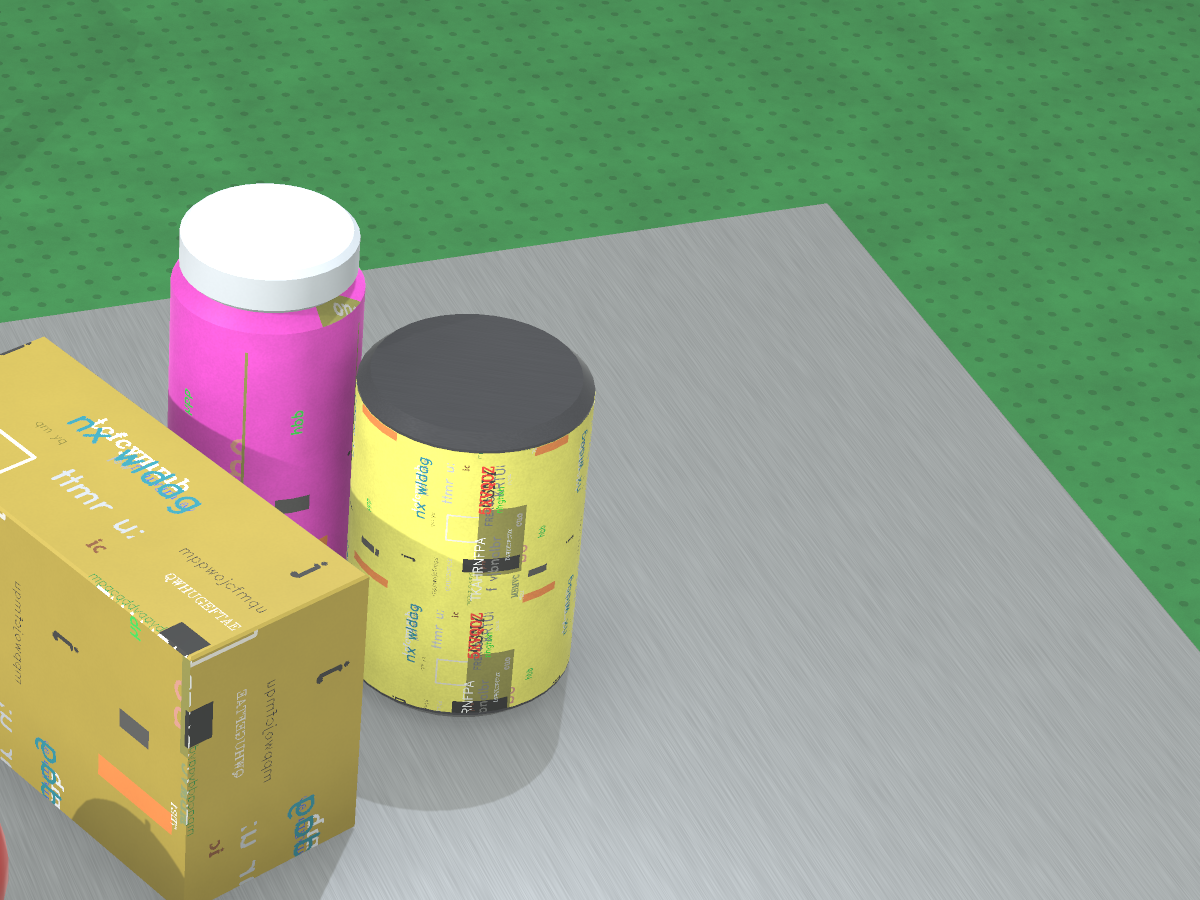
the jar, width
58 mm

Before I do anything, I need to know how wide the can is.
73 mm

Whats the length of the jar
97 mm

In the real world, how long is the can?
127 mm

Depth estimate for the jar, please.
1197 mm

